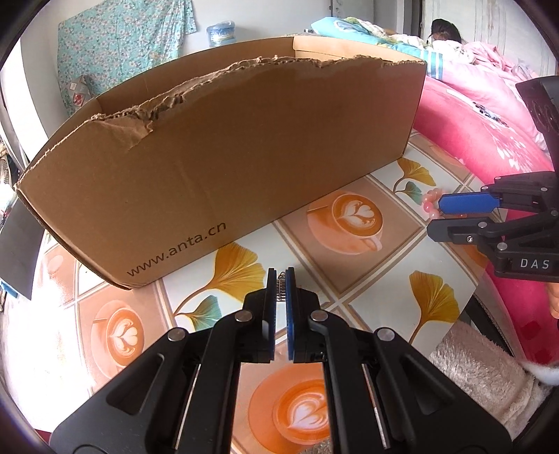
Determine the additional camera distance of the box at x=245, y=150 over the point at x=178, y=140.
2.6 cm

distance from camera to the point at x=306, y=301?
9.0 cm

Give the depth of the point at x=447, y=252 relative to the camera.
13.2 cm

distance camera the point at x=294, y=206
16.2 cm

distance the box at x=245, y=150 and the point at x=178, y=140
3.5 cm

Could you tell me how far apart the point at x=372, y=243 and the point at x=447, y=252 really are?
6.8 cm

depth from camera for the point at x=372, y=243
14.5 cm

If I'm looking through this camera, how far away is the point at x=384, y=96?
12.4 cm

